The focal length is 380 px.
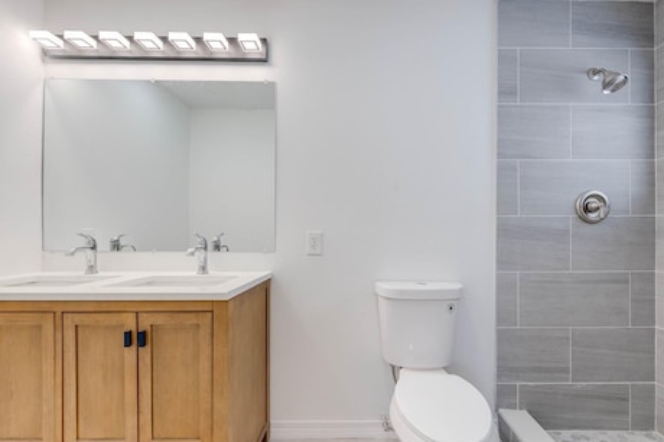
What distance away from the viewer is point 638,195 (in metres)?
1.76

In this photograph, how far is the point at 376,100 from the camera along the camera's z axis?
191 centimetres

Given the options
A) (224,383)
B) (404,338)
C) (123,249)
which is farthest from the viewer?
(123,249)

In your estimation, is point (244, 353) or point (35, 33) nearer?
point (244, 353)

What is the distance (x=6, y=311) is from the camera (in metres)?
1.34

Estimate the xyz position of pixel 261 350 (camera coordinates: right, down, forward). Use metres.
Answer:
(-0.32, 0.61, 1.80)

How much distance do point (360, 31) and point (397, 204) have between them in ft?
2.87

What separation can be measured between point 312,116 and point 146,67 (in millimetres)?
855

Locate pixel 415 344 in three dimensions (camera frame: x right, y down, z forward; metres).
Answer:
(0.38, 0.56, 1.67)

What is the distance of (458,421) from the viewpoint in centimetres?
118

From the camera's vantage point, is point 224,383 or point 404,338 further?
point 404,338

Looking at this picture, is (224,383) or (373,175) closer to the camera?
(224,383)

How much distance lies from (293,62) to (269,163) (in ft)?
1.69

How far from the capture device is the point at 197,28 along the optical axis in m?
2.00

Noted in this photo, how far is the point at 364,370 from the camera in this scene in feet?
6.15

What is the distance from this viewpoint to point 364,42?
1.93 metres

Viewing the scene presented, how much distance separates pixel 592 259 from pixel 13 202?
2.73 m

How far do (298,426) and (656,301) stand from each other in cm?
187

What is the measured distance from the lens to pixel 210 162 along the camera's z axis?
6.43 ft

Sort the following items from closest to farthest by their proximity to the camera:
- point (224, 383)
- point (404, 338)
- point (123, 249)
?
point (224, 383) < point (404, 338) < point (123, 249)

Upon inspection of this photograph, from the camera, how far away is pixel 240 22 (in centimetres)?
198

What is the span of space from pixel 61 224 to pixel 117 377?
3.40 ft

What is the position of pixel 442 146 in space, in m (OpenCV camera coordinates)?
(0.56, -0.37, 1.89)
